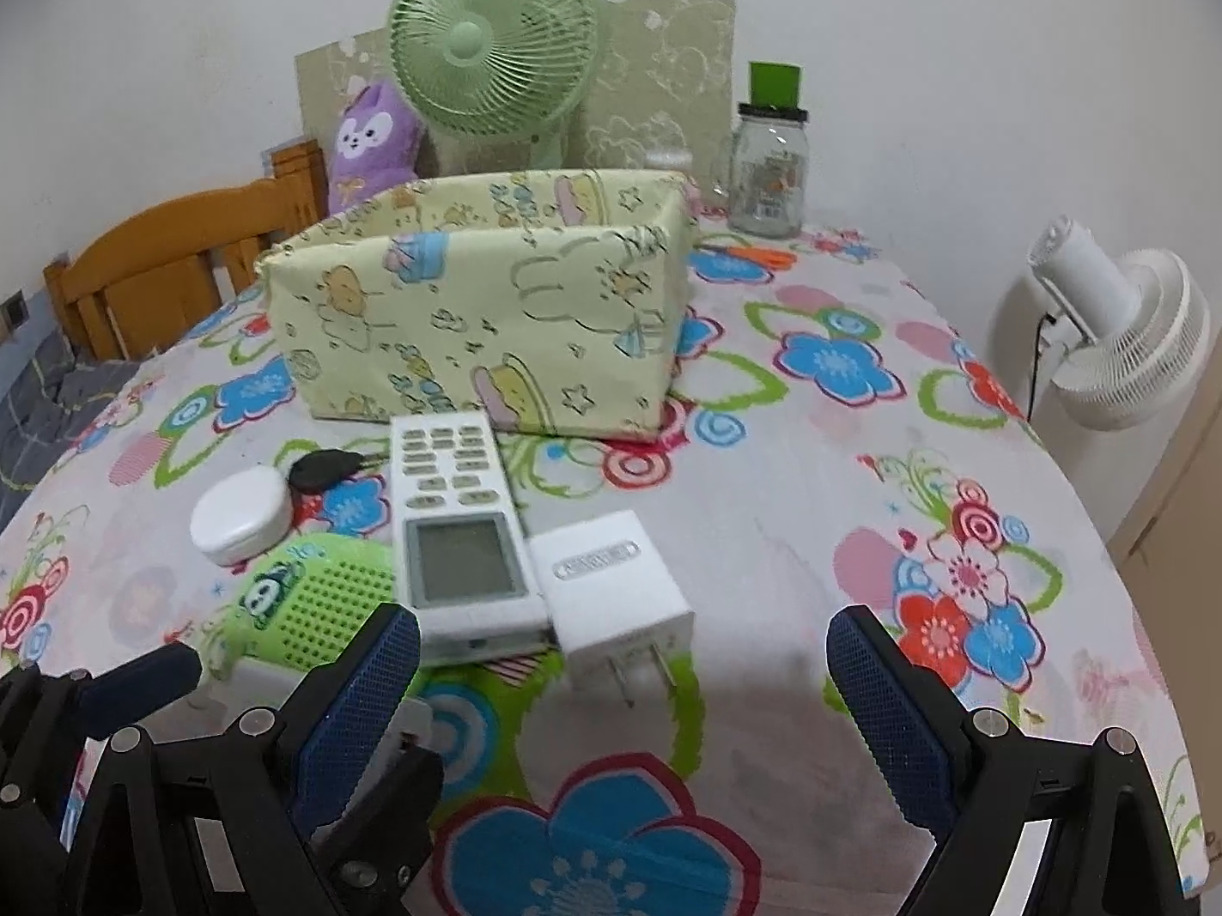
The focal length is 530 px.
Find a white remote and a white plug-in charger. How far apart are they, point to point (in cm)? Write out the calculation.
White remote: at (465, 574), depth: about 15.5 cm
White plug-in charger: at (614, 597), depth: about 15.1 cm
Gap across the image: about 4.6 cm
Depth gap = 15.5 - 15.1 = 0.4 cm
Total distance = sqrt(gap across the image^2 + depth gap^2) = sqrt(4.6^2 + 0.4^2) = 4.6 cm
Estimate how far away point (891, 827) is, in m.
0.110
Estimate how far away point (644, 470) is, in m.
0.228
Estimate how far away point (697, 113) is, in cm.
54.3
